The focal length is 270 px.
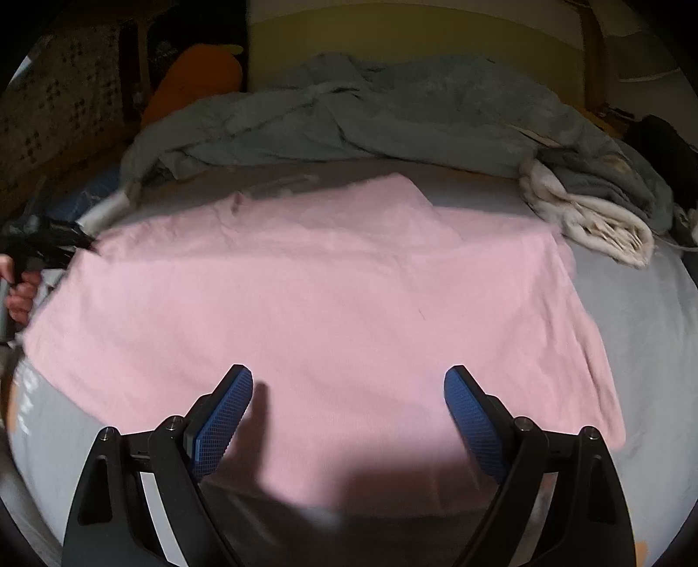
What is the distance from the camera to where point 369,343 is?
0.141 m

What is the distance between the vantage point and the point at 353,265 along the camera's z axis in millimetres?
192

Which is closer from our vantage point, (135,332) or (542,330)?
(542,330)

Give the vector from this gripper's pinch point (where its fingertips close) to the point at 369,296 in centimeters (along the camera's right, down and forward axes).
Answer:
(1.2, -3.5, 3.9)

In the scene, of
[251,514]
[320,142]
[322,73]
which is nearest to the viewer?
[251,514]

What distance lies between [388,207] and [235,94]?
753 millimetres

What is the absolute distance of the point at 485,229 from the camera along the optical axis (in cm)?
21.6

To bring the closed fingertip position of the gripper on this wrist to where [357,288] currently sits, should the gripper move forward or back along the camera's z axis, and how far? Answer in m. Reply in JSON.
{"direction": "forward", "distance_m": 0.046}

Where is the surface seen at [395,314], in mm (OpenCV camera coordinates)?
(28, 12, 156)

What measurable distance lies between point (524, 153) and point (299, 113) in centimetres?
46.9

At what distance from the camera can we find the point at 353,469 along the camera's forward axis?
92 mm

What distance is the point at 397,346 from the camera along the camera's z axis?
138 mm

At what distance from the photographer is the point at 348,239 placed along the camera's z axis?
21.9cm

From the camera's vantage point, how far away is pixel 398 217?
0.781 ft

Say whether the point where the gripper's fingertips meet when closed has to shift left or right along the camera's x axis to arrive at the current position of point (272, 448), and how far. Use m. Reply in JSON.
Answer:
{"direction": "left", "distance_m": 0.034}

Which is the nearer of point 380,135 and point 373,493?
point 373,493

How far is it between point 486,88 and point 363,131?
1.357 feet

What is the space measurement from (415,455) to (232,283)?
16.0 centimetres

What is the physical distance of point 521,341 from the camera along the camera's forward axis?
0.397 feet

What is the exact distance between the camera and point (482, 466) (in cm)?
6.7

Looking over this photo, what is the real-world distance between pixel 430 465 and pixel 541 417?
0.056m

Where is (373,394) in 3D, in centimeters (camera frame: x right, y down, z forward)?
(1.1, 4.6, 11.7)

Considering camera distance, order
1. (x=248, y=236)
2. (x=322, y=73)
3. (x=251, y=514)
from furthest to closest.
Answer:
1. (x=322, y=73)
2. (x=248, y=236)
3. (x=251, y=514)

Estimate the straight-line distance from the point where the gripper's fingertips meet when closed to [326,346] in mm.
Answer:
19

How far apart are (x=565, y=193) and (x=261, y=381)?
34.6 centimetres

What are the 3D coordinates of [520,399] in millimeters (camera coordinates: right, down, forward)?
(80, 49, 100)

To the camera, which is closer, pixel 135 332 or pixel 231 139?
pixel 135 332
